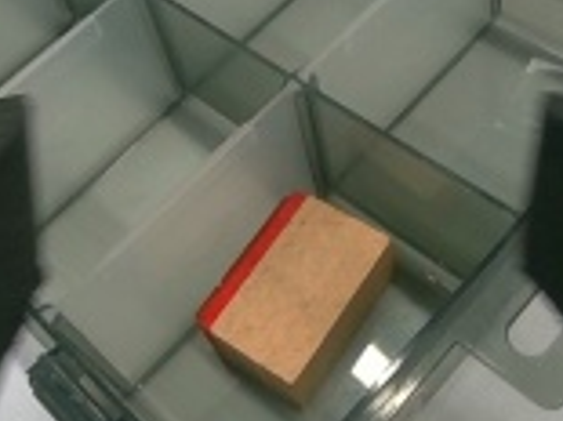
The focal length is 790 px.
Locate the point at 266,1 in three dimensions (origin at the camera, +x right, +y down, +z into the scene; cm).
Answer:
(-0.4, -5.5, 20.6)

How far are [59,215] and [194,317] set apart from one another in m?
0.05

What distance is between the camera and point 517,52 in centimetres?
19.3

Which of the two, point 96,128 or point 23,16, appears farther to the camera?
point 23,16

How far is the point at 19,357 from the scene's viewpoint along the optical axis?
174 millimetres

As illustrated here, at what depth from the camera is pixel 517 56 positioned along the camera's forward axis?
192 mm

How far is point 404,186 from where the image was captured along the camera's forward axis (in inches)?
5.78

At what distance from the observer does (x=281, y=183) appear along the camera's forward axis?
16.2cm

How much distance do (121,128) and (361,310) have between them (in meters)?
0.07

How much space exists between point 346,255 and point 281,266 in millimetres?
13

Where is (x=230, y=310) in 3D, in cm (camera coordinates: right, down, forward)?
(-1.0, 1.9, 15.3)

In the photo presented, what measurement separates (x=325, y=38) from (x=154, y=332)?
0.09 m

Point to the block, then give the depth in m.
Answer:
(296,292), 0.154 m

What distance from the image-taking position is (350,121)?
142 millimetres

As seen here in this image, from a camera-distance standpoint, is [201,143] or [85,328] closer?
[85,328]

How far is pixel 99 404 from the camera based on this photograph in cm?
12.5

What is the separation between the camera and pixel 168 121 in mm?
199

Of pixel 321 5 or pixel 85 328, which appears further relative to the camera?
pixel 321 5
